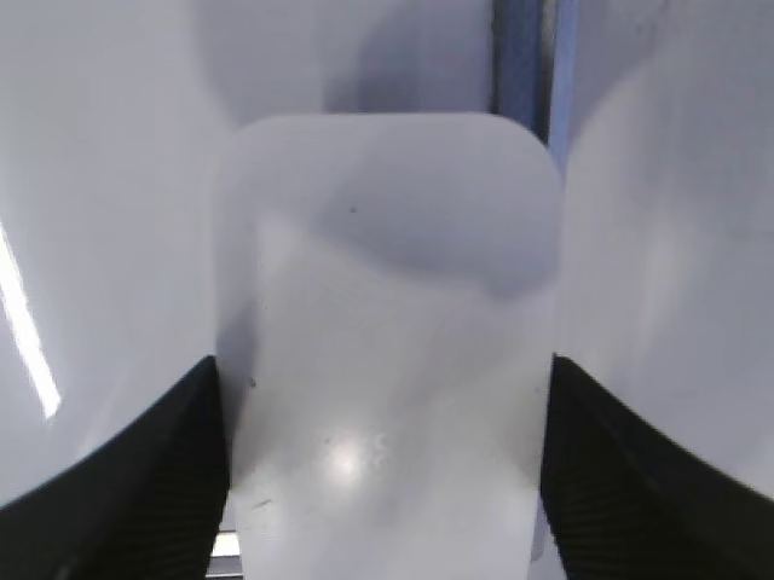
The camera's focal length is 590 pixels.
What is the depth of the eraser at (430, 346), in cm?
10.5
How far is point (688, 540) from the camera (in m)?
0.062
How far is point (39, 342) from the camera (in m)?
0.167
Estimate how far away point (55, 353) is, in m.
0.169
